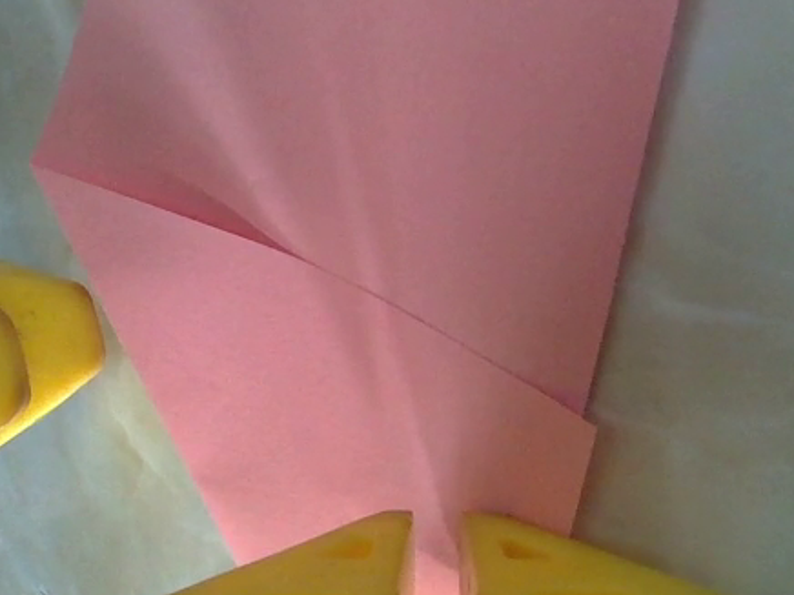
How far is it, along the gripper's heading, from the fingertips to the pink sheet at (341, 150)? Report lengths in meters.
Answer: 0.024 m.
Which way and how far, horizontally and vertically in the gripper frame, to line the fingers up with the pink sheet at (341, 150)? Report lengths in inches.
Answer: 0.5 in to the left; 1.8 in up.
